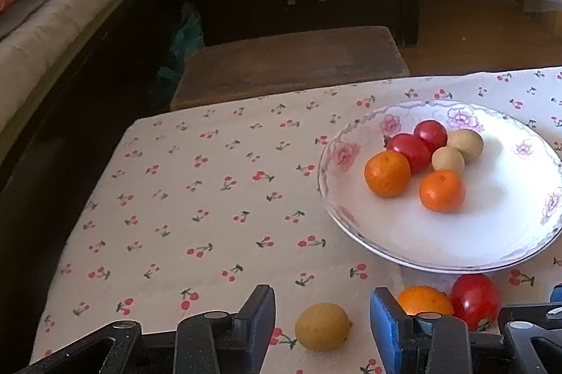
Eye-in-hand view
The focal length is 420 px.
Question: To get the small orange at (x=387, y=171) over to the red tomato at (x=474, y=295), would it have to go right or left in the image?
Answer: Right

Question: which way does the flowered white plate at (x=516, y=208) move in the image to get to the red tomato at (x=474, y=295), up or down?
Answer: Down

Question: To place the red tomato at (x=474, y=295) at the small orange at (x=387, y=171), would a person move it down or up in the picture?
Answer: Up

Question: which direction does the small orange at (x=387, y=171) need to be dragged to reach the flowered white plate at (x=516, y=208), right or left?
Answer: Right

